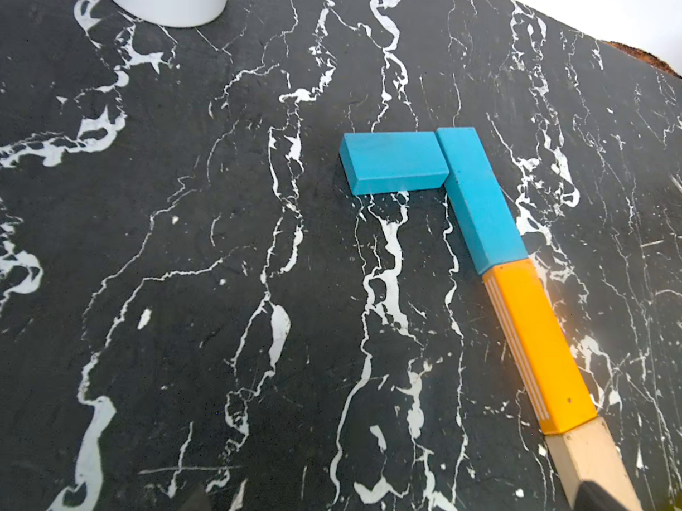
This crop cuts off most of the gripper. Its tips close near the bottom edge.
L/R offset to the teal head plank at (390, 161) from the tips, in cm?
0.1 cm left.
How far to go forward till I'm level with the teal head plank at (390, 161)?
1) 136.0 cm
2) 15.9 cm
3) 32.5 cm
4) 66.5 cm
2)
